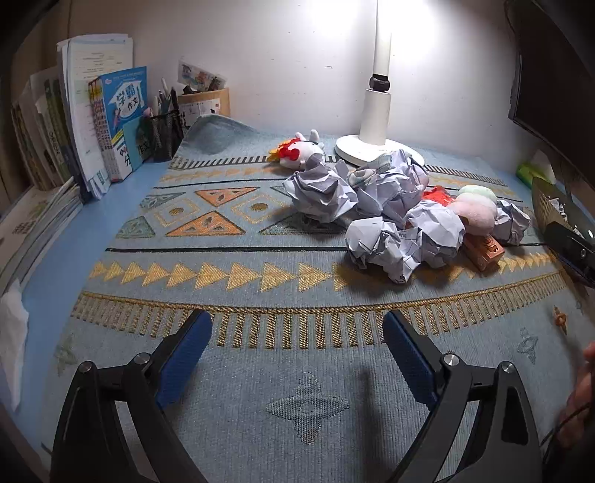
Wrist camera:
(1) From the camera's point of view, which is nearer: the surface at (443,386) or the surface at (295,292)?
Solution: surface at (443,386)
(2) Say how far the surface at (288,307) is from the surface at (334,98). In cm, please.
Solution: 40.1
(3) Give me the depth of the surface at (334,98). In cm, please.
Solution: 36.7
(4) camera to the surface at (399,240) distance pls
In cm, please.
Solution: 15.9
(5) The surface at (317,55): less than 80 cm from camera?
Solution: Yes
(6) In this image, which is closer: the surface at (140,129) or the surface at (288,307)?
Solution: surface at (288,307)
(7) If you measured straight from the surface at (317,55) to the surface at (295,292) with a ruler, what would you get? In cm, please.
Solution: 41.5
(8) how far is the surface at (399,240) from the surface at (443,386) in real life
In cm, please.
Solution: 12.0
